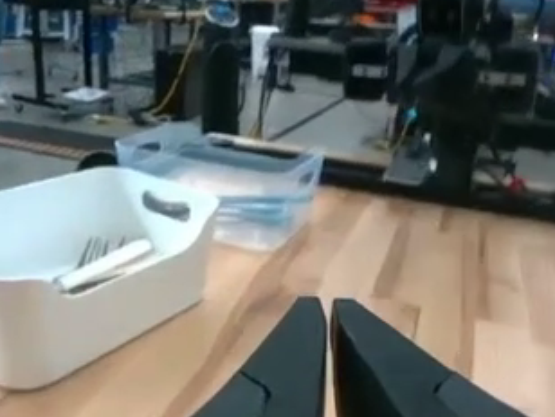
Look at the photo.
Which is the closer of the two, the surface at <145, 51> or the surface at <339, 291>? Answer: surface at <339, 291>
How far does the surface at <119, 194> sit from the surface at <145, 51> (millimeters)? Answer: 5225
distance camera the surface at <62, 0>
Report lengths in millimeters. Answer: 4165
The surface at <309, 73> or the surface at <492, 403>, farther from camera? Answer: surface at <309, 73>
In this picture, how far from the camera is the surface at <118, 379> (millimeters)? Answer: 369
How far into the scene is the surface at <119, 194>, counting from the camera (millimeters)? Answer: 511
Could you tell me how far apart the surface at <118, 379> and the surface at <492, 403> really are (millimeters)? Answer: 339
